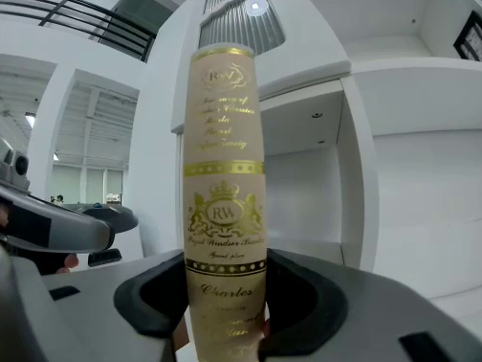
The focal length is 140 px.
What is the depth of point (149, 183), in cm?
93.2
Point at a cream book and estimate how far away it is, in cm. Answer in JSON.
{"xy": [225, 204], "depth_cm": 6.4}
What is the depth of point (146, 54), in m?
1.594
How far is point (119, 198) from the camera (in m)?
4.742
